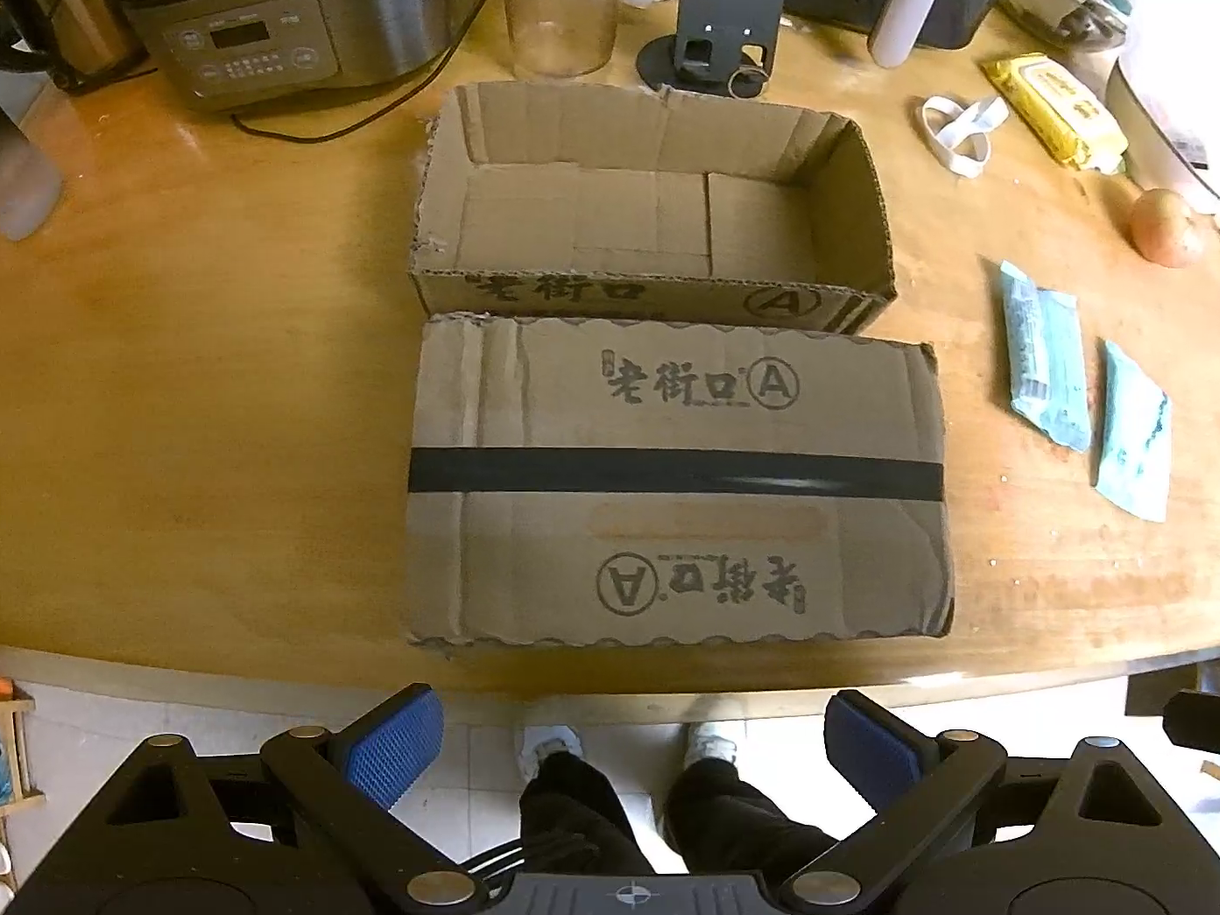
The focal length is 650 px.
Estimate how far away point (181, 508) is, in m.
0.304
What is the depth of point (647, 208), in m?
0.349
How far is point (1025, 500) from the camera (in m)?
0.358
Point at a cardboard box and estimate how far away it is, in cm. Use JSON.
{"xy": [610, 482], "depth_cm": 24.2}
